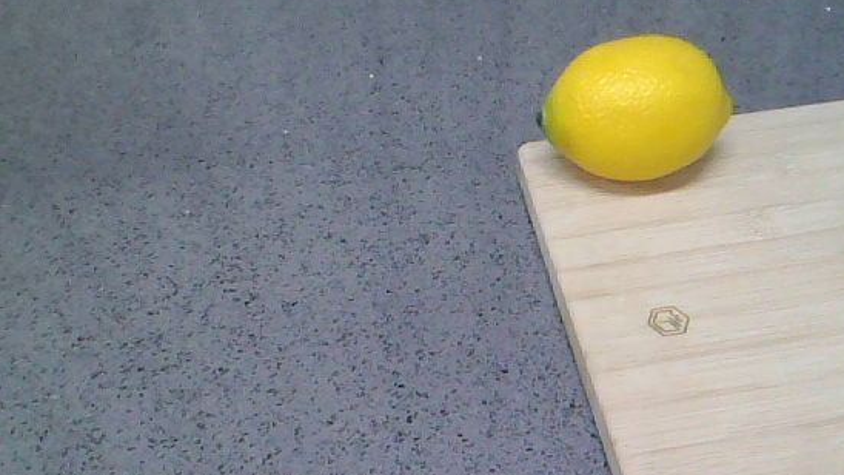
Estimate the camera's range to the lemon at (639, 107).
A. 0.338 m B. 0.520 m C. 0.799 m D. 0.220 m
A
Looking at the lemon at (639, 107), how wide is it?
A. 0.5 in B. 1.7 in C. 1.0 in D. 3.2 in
D
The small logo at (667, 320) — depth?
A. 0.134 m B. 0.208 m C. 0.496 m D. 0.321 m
D
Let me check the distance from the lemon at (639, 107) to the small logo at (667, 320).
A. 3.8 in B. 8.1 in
A
